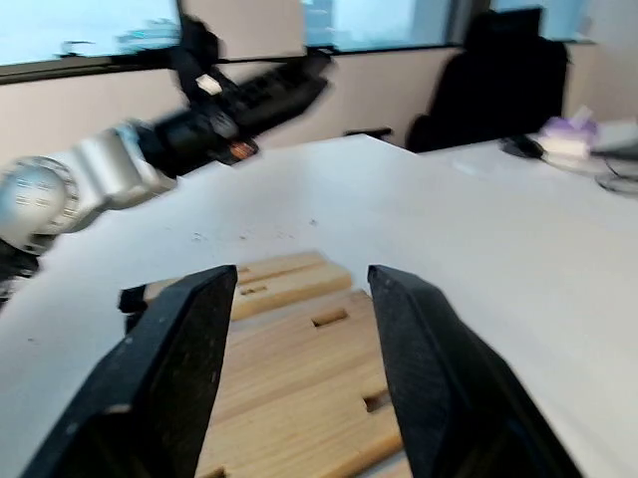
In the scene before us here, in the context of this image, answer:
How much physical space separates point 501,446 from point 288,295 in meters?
0.281

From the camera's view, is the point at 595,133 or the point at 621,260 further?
the point at 595,133

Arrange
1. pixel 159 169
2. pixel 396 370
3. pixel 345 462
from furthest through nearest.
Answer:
pixel 159 169 → pixel 345 462 → pixel 396 370

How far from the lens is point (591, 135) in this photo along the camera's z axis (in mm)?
650

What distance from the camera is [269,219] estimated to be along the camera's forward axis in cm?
50.2

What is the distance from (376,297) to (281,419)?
0.153 meters

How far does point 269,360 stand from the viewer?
249 mm

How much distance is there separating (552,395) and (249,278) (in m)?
0.287

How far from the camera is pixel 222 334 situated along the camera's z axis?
0.090 metres

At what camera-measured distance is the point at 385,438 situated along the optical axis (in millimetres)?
197

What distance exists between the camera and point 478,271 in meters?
0.362

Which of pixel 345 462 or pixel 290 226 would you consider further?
pixel 290 226

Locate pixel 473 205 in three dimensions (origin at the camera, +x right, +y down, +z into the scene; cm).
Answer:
(27.3, -8.4, 50.7)

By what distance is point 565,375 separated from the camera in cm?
24.5

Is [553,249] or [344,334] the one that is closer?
[344,334]

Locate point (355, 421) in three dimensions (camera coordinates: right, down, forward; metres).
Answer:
(0.031, 0.113, 0.207)

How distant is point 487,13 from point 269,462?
5.510ft

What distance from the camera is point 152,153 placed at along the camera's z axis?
23.3cm

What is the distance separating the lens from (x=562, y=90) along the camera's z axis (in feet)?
3.780

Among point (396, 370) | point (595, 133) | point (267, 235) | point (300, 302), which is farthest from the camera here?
point (595, 133)

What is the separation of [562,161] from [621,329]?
0.523m

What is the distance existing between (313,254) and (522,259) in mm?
262

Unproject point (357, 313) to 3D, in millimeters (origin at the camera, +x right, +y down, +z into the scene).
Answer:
(45, 55, 287)
